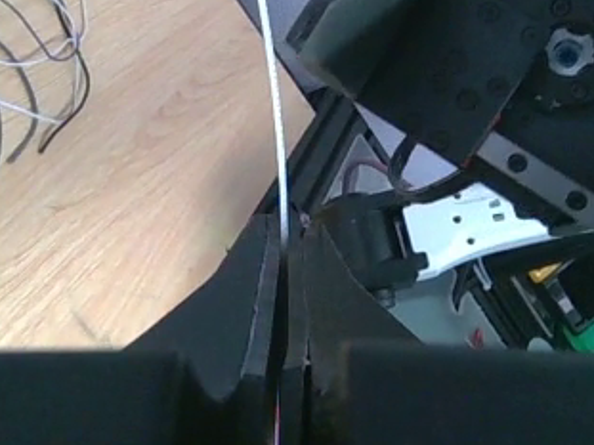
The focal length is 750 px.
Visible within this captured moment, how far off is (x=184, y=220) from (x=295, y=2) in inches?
13.54

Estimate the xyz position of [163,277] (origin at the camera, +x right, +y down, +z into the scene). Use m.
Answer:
(-0.101, 0.041, 0.570)

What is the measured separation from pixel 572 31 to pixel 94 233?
0.386m

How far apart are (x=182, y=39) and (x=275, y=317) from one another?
617 mm

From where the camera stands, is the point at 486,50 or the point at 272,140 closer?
the point at 486,50

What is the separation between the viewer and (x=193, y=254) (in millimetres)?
603

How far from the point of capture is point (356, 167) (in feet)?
2.766

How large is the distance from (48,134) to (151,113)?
110mm

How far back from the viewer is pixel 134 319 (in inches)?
21.10

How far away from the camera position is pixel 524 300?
1.084 metres

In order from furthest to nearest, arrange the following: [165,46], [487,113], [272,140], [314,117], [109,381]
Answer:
1. [314,117]
2. [272,140]
3. [165,46]
4. [487,113]
5. [109,381]

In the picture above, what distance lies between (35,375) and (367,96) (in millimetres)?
204

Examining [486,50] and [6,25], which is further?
[6,25]

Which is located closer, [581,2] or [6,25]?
[581,2]

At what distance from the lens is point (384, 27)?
0.690 ft

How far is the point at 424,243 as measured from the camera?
21.39 inches

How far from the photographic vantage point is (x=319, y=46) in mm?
176

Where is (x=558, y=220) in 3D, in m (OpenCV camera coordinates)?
(0.078, -0.001, 0.225)

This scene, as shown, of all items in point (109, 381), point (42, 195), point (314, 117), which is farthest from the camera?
point (314, 117)

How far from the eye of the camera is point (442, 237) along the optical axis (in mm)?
544

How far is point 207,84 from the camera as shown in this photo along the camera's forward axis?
683mm

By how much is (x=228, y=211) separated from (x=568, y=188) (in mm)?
453

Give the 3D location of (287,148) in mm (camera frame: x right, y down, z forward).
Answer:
(-10, -76, 755)
